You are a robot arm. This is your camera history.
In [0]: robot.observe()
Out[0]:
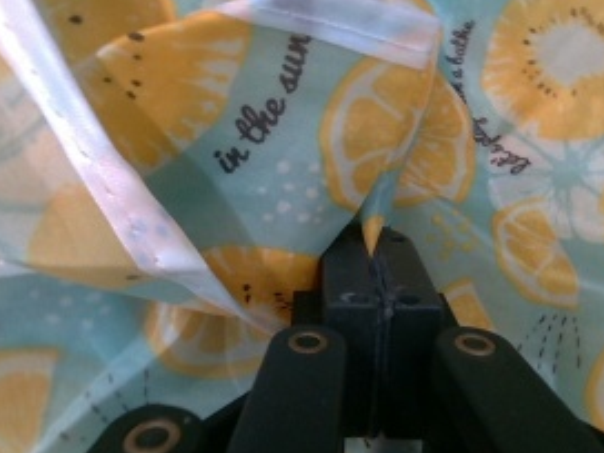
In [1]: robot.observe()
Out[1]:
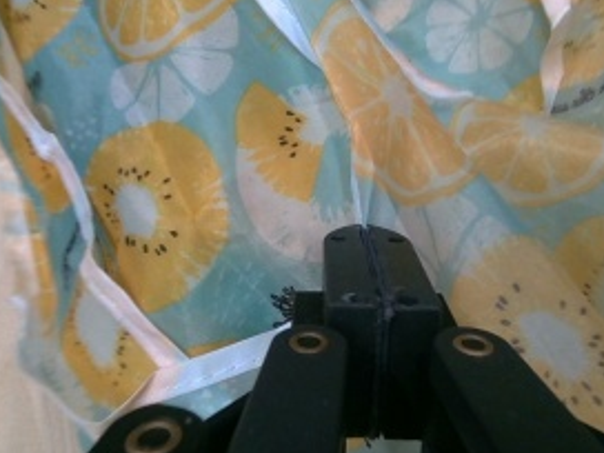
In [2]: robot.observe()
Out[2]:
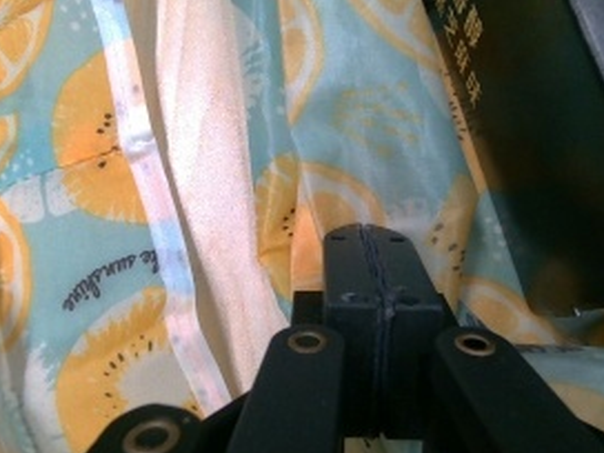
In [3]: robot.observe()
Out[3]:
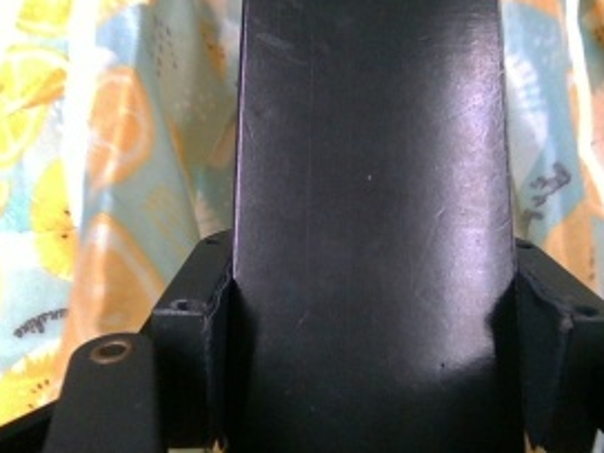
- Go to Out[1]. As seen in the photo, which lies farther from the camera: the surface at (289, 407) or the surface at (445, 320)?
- The surface at (445, 320).
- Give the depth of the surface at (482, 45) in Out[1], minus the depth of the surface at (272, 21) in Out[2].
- 0.055 meters.
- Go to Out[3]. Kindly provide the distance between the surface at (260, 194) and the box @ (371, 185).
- 0.020 meters.
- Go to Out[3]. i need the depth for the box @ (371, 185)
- 0.086 meters.
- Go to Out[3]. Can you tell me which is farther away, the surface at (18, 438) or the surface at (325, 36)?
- The surface at (325, 36).
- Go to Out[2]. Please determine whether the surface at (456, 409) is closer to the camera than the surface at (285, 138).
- Yes.
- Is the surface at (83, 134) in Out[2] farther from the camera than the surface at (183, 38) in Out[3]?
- No.
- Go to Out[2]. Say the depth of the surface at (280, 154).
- 0.124 meters.
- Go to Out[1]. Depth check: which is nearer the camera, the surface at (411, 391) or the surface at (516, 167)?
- The surface at (411, 391).
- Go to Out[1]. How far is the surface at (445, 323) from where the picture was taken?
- 0.080 meters.
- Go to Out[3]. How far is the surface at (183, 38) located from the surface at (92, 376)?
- 0.136 meters.
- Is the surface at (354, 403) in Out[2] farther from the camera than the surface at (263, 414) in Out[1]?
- Yes.
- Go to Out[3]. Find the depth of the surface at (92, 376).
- 0.062 meters.
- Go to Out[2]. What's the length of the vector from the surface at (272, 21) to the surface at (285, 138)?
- 0.034 meters.
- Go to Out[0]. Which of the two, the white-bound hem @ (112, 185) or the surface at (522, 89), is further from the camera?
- The surface at (522, 89).
